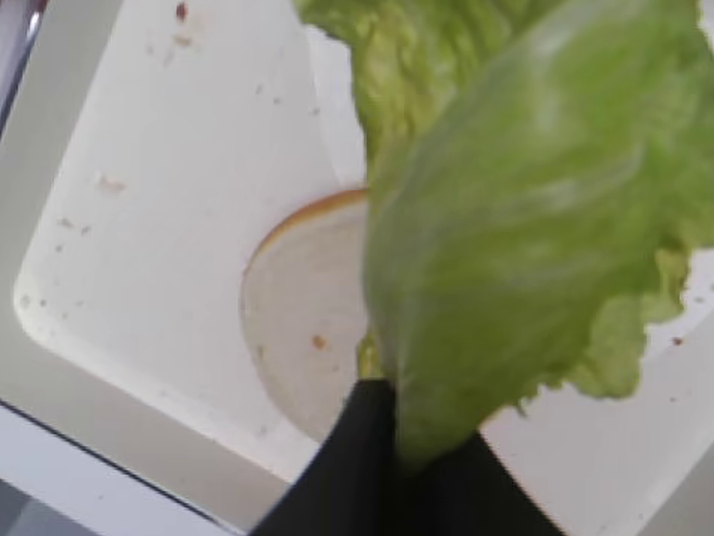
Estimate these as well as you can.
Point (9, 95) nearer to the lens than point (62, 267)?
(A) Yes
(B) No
A
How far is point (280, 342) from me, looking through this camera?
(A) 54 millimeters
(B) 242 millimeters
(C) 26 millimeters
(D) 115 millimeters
B
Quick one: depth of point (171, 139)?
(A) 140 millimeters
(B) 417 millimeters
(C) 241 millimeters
C
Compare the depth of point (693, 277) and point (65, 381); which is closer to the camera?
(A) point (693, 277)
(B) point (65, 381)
A
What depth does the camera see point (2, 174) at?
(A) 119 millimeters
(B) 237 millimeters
B
